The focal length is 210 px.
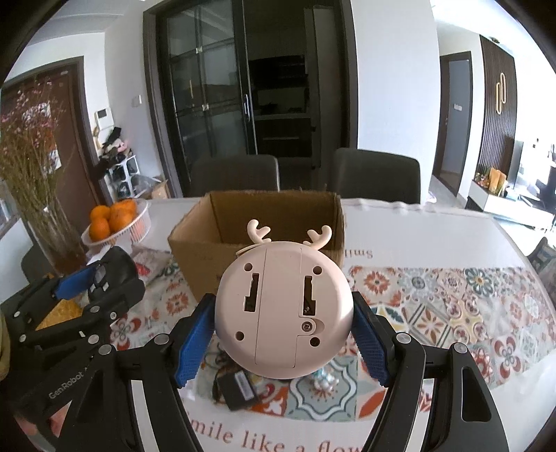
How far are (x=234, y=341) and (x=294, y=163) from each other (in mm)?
3254

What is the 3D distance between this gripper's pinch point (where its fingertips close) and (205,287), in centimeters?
21.9

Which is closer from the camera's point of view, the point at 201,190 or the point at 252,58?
the point at 201,190

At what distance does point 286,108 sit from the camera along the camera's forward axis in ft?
9.64

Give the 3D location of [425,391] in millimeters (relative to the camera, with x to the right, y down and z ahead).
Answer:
(204, 215, 193)

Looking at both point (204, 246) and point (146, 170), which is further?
point (146, 170)

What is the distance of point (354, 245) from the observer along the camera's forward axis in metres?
0.47

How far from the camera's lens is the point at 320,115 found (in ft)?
4.54

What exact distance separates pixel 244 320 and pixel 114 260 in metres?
0.12

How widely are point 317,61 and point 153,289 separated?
167.1 centimetres

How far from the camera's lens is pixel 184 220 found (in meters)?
0.30

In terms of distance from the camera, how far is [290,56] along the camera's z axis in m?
2.37

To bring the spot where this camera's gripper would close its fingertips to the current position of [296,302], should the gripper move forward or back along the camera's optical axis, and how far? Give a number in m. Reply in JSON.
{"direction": "back", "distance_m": 0.035}

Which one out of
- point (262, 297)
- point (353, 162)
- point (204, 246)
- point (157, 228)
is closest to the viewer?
point (262, 297)

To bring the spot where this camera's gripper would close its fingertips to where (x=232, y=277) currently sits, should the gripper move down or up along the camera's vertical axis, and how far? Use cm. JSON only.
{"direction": "up", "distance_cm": 1.8}

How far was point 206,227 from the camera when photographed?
0.38m

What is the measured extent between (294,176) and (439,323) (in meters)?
2.60

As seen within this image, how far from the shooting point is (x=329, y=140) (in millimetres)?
1488

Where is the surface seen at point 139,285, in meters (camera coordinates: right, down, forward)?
(-0.103, 0.033, 0.128)

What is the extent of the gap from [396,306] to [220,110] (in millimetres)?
1642

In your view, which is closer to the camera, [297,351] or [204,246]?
[297,351]

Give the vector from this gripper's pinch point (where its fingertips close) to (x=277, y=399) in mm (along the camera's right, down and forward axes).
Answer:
(-7, 173, 95)

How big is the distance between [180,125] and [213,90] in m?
0.42

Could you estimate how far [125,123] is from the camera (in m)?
1.35

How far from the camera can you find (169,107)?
1343mm

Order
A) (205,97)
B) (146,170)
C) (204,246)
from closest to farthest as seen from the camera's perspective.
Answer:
(204,246) → (205,97) → (146,170)

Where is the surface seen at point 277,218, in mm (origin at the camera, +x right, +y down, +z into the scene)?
(-7, -37, 380)
